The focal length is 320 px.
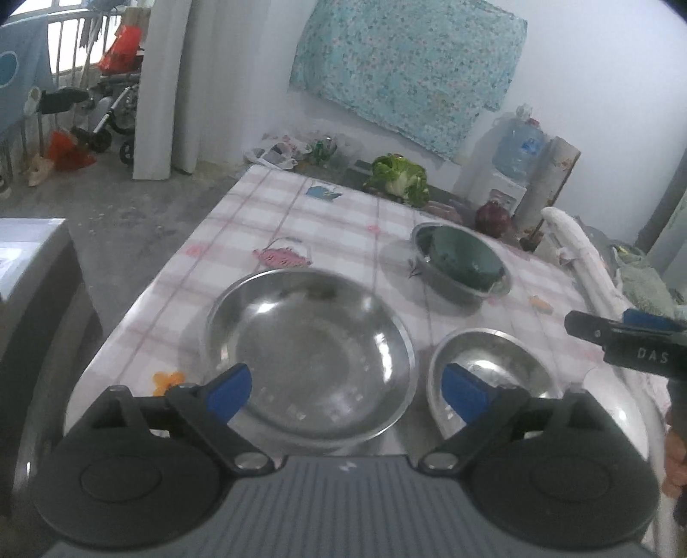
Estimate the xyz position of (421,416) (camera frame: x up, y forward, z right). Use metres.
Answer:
(-0.119, 0.288, 0.072)

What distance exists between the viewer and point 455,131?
186.7cm

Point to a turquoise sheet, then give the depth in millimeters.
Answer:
[406,69], 1660 millimeters

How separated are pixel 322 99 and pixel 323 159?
452mm

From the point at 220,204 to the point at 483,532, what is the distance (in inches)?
20.03

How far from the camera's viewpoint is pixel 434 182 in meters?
2.137

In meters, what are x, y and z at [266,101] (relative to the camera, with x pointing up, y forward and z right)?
(1.148, 1.643, -0.480)

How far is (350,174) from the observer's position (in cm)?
82.0

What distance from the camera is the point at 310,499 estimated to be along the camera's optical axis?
0.049 metres

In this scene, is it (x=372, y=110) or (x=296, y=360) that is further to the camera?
(x=372, y=110)

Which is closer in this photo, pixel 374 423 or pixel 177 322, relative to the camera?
pixel 374 423

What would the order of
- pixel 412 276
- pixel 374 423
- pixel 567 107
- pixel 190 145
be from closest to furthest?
1. pixel 374 423
2. pixel 412 276
3. pixel 190 145
4. pixel 567 107

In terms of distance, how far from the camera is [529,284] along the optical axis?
1.820 ft

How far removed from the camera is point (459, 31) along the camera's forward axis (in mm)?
1416

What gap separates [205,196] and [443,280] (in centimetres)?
130.1

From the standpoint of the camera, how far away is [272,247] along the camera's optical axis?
416 millimetres

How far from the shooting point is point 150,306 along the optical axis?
290 mm

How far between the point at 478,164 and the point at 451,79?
628 mm

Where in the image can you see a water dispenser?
[517, 161]
